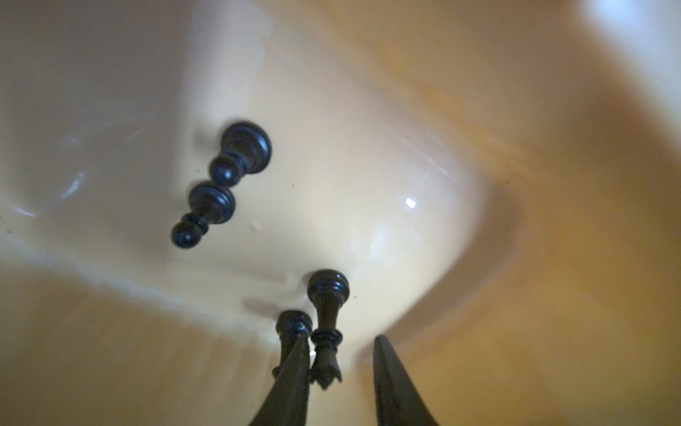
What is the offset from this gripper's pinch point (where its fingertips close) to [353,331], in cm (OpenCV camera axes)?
(0.8, 1.3, 4.4)

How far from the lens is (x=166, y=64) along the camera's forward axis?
0.229 ft

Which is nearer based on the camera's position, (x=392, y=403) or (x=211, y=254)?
(x=392, y=403)

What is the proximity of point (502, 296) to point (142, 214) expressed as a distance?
0.526 feet

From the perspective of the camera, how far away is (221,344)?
129 mm

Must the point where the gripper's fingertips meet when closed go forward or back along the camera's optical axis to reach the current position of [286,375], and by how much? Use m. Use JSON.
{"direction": "back", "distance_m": 0.021}

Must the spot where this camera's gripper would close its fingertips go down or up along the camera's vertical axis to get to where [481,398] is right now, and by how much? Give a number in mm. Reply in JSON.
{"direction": "down", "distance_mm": 22}

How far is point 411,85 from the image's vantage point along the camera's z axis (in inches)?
2.87

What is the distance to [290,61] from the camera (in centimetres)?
6.9

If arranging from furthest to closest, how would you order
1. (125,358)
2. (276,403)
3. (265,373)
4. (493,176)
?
(265,373) → (125,358) → (493,176) → (276,403)

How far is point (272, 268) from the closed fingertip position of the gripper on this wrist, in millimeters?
45

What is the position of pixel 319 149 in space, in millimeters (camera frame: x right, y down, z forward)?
(-7, -20, 82)

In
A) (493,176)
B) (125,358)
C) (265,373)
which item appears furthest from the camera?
(265,373)

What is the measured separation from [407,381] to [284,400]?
3.5 cm

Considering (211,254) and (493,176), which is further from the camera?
(211,254)

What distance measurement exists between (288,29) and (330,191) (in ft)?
0.156

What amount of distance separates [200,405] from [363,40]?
0.505ft

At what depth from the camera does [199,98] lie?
0.242 feet

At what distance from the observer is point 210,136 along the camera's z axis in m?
0.080

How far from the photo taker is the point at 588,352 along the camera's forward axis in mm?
77

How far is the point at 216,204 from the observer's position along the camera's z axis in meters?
0.085

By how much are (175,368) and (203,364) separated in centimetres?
1.2

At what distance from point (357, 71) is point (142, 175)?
8.4cm

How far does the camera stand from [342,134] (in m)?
0.079

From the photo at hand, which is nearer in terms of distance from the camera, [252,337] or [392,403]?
[392,403]

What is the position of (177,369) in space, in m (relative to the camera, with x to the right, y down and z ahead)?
(-0.079, 0.070, 0.114)

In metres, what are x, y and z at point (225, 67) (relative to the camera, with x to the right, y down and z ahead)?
(-0.034, -0.040, 0.069)
